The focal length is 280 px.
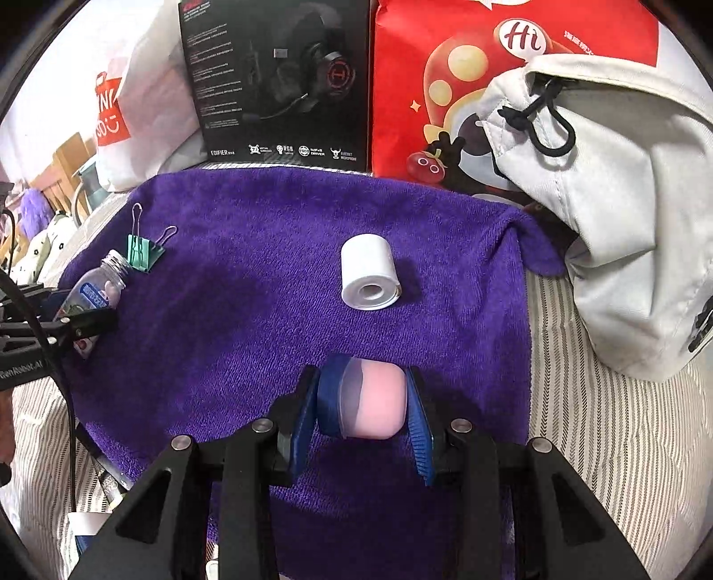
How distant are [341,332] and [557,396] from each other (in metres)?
0.128

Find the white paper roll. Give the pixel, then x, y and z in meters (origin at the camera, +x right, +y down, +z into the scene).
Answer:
(369,279), at (0.003, -0.011, 0.127)

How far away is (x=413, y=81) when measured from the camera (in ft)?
0.476

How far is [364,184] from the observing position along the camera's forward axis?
0.545 feet

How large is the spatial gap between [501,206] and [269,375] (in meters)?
0.162

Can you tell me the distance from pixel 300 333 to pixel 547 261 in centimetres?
16.3

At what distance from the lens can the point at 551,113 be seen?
82 mm

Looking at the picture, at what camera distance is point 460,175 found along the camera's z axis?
0.626ft

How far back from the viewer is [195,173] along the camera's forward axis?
0.191m

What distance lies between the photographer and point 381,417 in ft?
0.322

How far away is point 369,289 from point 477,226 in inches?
3.02

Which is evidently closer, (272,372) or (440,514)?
(440,514)

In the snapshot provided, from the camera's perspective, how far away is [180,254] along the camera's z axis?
0.175 metres

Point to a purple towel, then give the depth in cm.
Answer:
[268,321], 14.3 cm

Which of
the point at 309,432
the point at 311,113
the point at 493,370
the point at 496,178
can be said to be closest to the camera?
the point at 309,432

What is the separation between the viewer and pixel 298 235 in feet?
0.586

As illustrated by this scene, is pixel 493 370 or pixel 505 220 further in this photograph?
pixel 505 220

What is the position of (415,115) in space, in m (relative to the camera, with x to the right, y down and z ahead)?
(0.040, -0.139, 0.166)

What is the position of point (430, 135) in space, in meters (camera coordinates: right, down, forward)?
(0.051, -0.126, 0.173)
